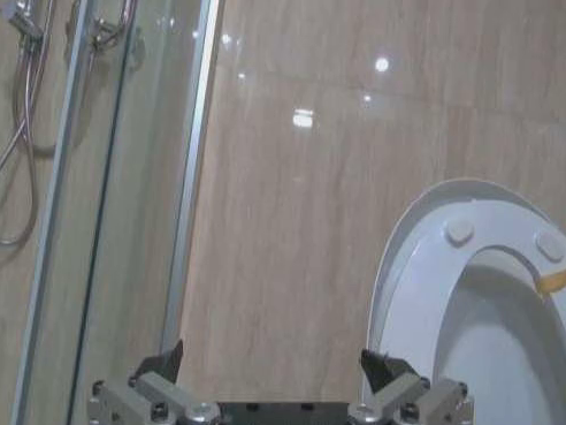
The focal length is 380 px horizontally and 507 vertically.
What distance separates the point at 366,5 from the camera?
3.315 feet

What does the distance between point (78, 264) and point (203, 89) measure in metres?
0.56

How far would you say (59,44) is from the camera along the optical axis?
98.4 centimetres

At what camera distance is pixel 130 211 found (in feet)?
2.05

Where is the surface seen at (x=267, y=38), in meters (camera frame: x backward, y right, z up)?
(-1.002, -0.047, 0.341)

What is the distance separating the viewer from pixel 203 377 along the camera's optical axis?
0.84 metres

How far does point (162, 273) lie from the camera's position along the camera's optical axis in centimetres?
82.7

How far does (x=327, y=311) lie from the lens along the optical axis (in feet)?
2.88

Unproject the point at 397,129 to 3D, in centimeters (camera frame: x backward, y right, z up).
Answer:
(-96.4, 27.9, 15.4)

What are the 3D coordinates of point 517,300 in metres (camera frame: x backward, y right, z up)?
(-0.629, 0.379, -0.108)

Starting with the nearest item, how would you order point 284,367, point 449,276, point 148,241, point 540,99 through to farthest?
point 449,276 → point 148,241 → point 284,367 → point 540,99

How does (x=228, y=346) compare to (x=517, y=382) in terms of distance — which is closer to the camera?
(x=517, y=382)

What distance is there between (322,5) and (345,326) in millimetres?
622

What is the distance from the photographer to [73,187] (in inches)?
18.63

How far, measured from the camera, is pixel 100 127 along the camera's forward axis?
1.760 ft

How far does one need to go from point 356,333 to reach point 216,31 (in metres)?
0.67

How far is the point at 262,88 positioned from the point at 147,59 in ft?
1.15

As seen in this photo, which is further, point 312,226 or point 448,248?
point 312,226

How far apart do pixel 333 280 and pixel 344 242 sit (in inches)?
2.95

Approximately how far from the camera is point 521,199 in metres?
0.69

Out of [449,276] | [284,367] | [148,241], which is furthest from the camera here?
[284,367]

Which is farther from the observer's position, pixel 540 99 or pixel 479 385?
pixel 540 99

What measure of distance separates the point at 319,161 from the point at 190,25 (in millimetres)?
408
